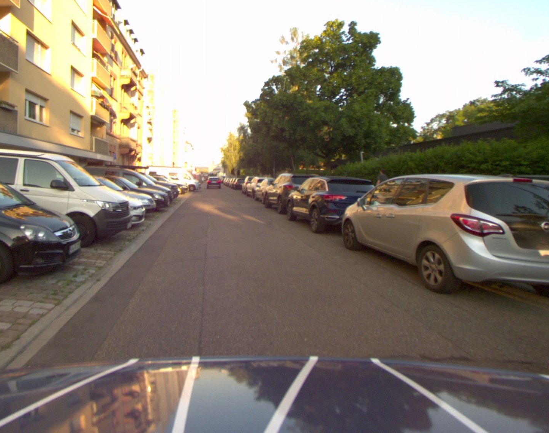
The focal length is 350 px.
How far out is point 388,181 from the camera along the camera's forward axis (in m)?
15.7

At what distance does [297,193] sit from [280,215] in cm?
312

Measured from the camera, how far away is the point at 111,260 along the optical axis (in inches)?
261

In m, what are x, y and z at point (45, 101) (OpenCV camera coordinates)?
(-11.87, -5.89, 15.48)

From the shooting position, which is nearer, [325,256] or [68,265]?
[68,265]

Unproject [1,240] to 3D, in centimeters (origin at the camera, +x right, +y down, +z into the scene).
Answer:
(-361, 36, 398)

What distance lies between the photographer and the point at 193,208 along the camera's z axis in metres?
16.9

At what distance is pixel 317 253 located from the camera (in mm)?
8044

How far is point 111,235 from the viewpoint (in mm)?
6840

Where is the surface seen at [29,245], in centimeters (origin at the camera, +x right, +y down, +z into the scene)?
(-343, 43, 430)

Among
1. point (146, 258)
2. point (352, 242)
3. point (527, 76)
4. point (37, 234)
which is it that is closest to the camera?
point (37, 234)

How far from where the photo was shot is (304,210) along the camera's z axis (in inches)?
421

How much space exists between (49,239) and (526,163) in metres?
12.4

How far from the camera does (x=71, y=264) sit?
4.96 metres

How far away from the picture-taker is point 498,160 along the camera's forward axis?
11.7 m

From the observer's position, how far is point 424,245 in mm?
5331

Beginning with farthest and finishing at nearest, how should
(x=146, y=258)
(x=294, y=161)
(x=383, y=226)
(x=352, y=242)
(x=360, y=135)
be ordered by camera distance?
(x=294, y=161) → (x=360, y=135) → (x=352, y=242) → (x=146, y=258) → (x=383, y=226)

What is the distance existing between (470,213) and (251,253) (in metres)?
4.04

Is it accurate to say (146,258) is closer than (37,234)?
No

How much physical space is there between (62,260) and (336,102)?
1007 inches

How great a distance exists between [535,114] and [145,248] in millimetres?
13781

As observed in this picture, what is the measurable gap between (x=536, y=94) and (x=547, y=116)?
9.78ft

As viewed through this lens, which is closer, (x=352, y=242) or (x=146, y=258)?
(x=146, y=258)
